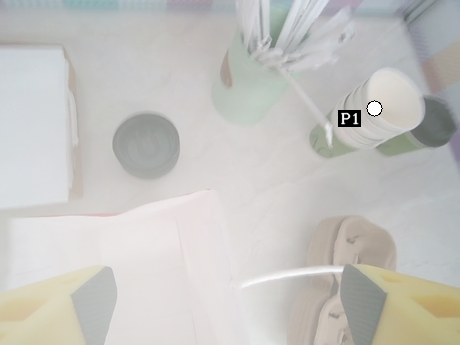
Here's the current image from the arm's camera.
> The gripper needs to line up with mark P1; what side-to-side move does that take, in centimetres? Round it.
right 18 cm
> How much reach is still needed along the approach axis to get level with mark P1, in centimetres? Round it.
28 cm
